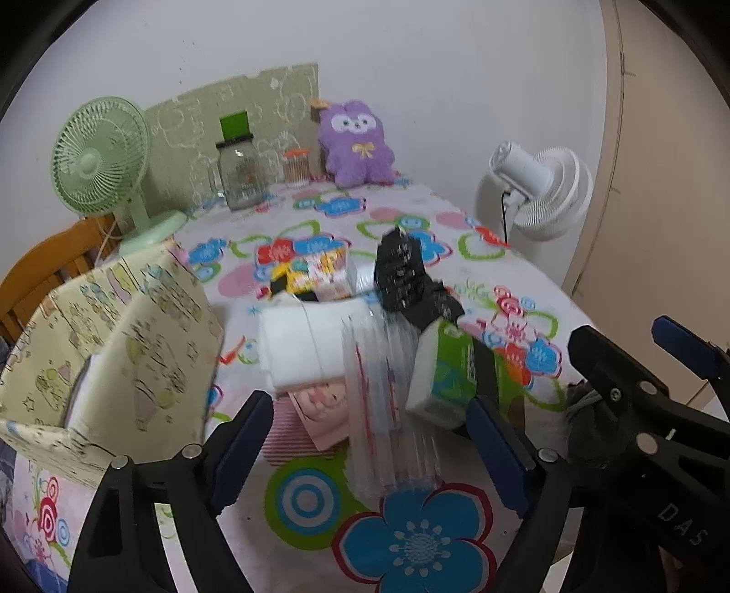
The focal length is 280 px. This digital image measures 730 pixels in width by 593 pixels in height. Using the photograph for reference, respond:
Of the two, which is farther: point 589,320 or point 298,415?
point 589,320

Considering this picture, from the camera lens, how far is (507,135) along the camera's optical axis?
62.0 cm

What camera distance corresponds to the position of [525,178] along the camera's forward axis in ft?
1.768

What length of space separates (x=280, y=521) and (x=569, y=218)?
72.6cm

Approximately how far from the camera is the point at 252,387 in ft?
0.606

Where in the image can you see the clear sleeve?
(388, 402)

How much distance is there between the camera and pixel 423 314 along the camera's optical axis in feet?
0.616

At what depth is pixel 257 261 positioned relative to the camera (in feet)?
1.013

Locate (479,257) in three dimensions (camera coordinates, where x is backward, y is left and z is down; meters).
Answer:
(-0.294, -0.126, -0.069)

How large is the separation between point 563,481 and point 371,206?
1.382ft

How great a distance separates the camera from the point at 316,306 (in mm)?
197

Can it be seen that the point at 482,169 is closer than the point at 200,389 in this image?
No

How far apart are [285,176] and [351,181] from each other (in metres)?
0.150

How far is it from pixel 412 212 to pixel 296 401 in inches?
12.75

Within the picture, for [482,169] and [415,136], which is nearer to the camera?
[415,136]

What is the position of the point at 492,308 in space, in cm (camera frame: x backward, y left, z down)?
(-23.2, -11.0, -1.0)

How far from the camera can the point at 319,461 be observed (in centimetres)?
14.6

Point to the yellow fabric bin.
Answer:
[114, 347]

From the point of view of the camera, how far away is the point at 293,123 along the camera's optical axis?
1.603 feet
